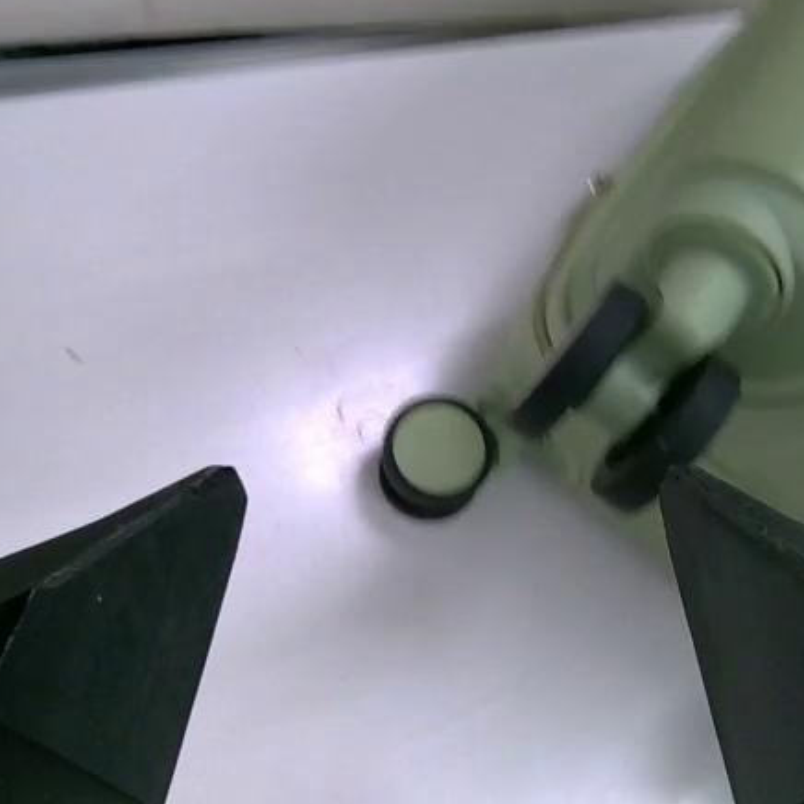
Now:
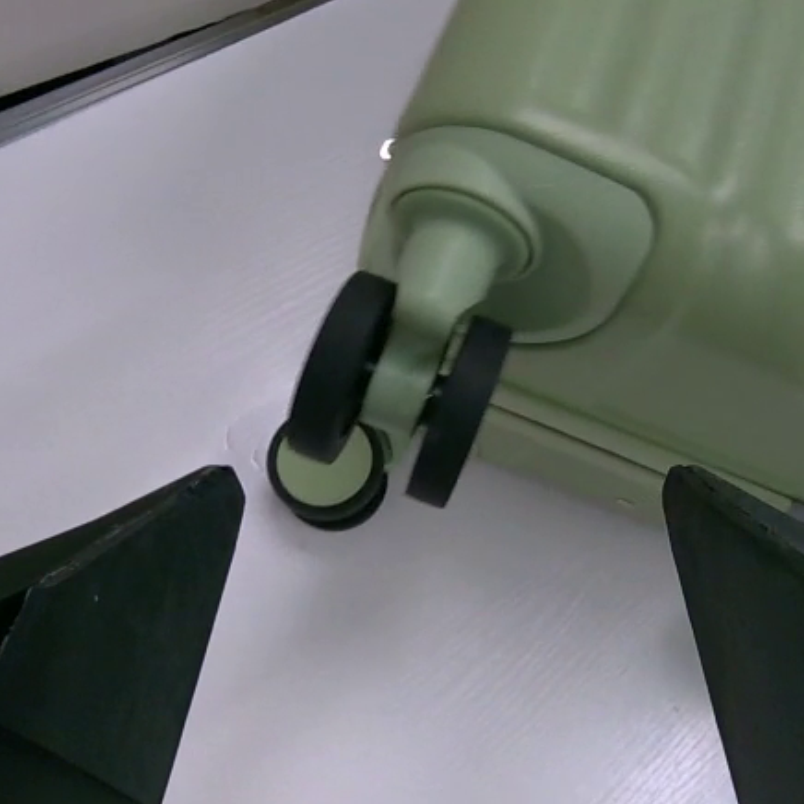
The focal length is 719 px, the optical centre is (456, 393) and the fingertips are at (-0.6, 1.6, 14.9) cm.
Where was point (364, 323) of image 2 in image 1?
[623, 329]
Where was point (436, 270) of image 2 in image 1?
[698, 298]
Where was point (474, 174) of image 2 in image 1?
[759, 220]
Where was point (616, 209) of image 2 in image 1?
out of view
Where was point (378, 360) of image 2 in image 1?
[612, 365]
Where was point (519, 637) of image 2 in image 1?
[556, 674]
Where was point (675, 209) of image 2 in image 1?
out of view
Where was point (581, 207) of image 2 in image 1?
out of view
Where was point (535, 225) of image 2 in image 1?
[793, 283]
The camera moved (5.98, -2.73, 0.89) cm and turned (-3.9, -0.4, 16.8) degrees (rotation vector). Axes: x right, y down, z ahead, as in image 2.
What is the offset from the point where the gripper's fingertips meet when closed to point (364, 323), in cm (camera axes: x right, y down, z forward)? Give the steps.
Match in image 1: (623, 329)
Lens distortion: small
Without the rotation = (623, 329) rotated by (3.9, 0.4, -16.8) degrees = (597, 233)
Parallax in x = 597 - 364 = 233 px
Pixels from centre = 597 - 456 = 141 px
Depth = (focal length × move right - pixels from centre × move ahead) / parallax = (719 × 5.98 - 141 × 0.89) / 233 = (4299.62 - 125.49) / 233 = 4174.13 / 233 = 17.9 cm
Right of the camera = (x - centre x) × depth / focal length = (364 - 456) × 17.9 / 719 = -2.3 cm
Down from the camera = (y - centre y) × depth / focal length = (323 - 393) × 17.9 / 719 = -1.7 cm
From the fingertips = (right, down, depth) - fingertips = (-2.3, -1.7, 17.9) - (-0.6, 1.6, 14.9) = (-1.7, -3.3, 3.0) cm
Between the fingers? no
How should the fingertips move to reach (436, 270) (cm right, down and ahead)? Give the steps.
Match in image 1: (698, 298)
Lens distortion: small
Without the rotation = (698, 298) rotated by (3.9, 0.4, -16.8) degrees = (661, 180)
Parallax in x = 661 - 436 = 225 px
Pixels from centre = 661 - 456 = 205 px
Depth = (focal length × move right - pixels from centre × move ahead) / parallax = (719 × 5.98 - 205 × 0.89) / 225 = (4299.62 - 182.45) / 225 = 4117.17 / 225 = 18.3 cm
Right of the camera = (x - centre x) × depth / focal length = (436 - 456) × 18.3 / 719 = -0.5 cm
Down from the camera = (y - centre y) × depth / focal length = (270 - 393) × 18.3 / 719 = -3.1 cm
From the fingertips = (right, down, depth) - fingertips = (-0.5, -3.1, 18.3) - (-0.6, 1.6, 14.9) = (0.1, -4.7, 3.4) cm
Between the fingers? no
